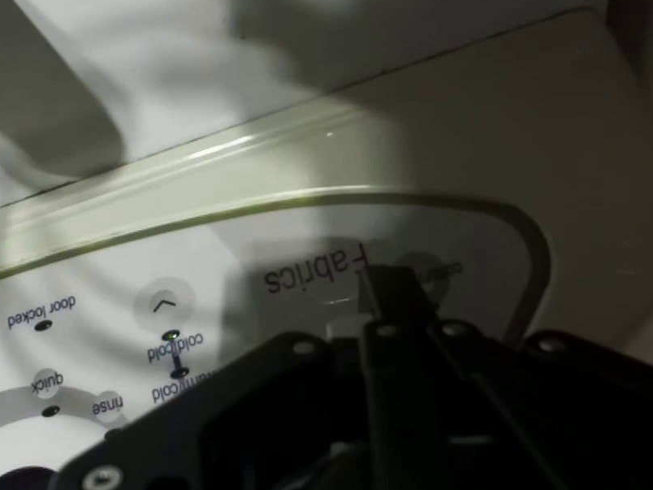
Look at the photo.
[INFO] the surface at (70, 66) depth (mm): 177
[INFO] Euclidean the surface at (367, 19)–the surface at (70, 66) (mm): 94
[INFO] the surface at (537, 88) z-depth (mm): 198
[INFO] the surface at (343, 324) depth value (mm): 182
